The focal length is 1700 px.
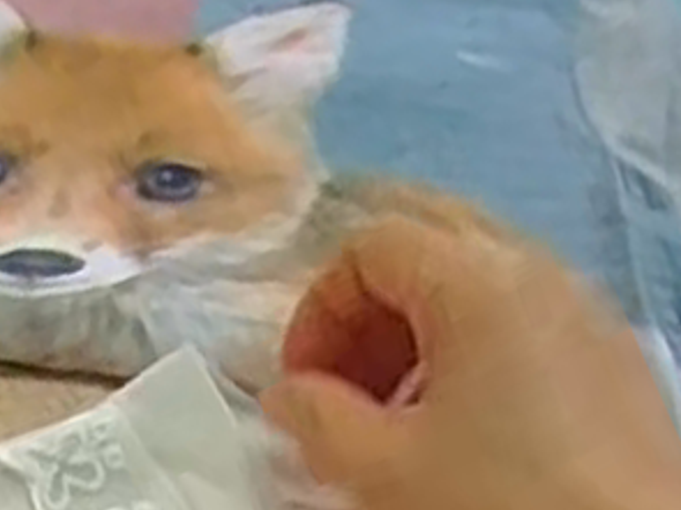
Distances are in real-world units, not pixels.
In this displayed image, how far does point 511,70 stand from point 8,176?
17.5cm

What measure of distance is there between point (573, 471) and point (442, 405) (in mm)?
31

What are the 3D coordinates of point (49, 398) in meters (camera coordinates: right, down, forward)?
(-0.075, 0.037, 0.432)

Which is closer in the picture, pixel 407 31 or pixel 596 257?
pixel 596 257

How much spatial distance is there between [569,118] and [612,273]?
84mm

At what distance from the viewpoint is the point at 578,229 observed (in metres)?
0.501

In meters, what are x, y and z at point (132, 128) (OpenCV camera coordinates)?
(-0.064, -0.039, 0.526)

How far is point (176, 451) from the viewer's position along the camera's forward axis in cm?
41.0

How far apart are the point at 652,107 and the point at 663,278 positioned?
95mm

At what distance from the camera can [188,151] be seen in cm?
52.2

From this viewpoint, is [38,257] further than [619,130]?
No

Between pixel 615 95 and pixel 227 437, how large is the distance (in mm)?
223

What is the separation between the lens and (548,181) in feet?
1.720

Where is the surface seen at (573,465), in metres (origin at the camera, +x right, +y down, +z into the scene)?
(0.044, 0.040, 0.331)

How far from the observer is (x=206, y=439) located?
410mm

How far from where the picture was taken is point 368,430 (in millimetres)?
359

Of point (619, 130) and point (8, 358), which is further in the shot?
point (619, 130)

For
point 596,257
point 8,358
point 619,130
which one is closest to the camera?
point 8,358

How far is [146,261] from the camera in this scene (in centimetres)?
46.2

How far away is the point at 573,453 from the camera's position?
33.3 cm

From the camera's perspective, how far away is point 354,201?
0.510 metres

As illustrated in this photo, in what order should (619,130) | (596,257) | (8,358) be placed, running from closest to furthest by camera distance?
(8,358), (596,257), (619,130)

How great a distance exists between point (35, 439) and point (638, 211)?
0.660 ft
